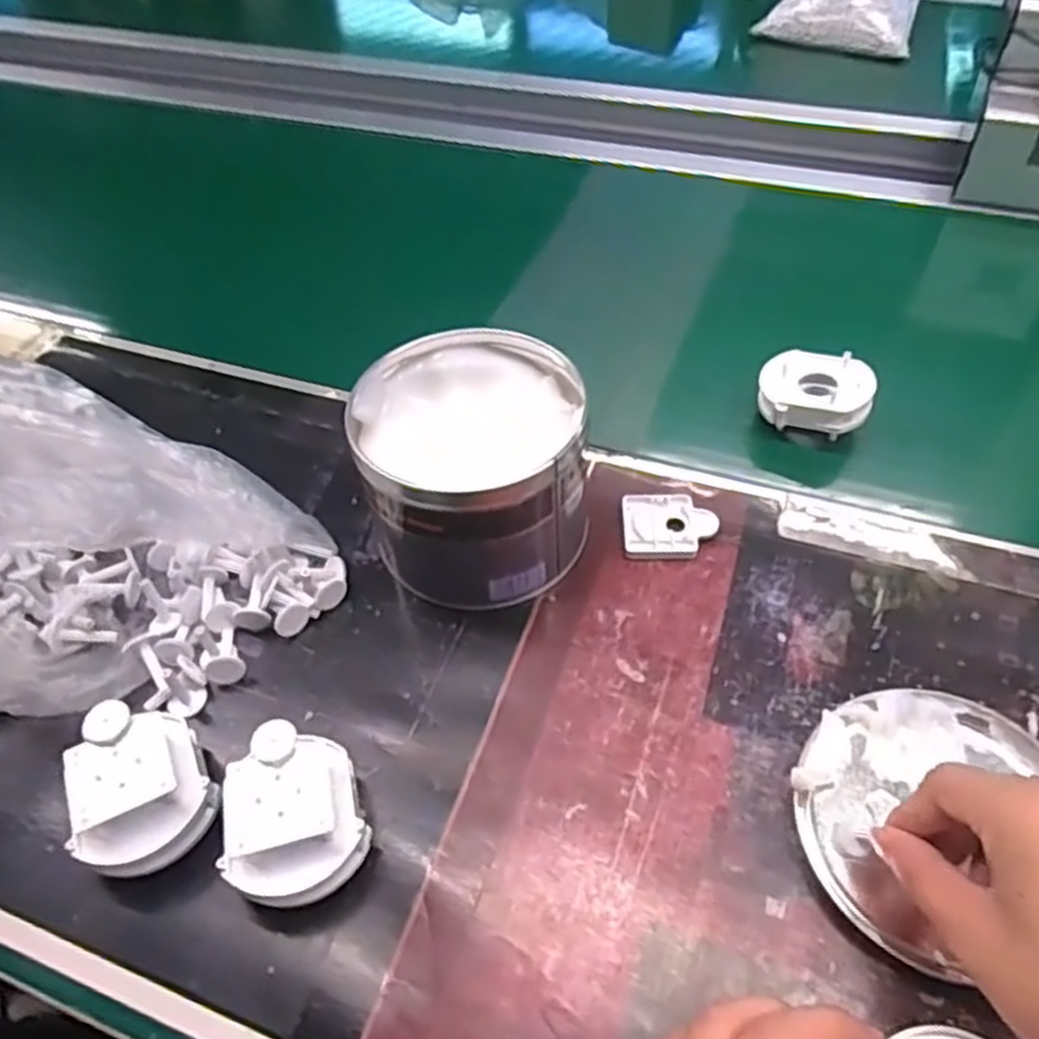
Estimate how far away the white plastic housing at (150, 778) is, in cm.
37.9
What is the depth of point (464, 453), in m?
0.417
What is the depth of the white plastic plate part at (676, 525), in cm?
48.6
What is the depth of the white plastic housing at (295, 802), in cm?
35.9
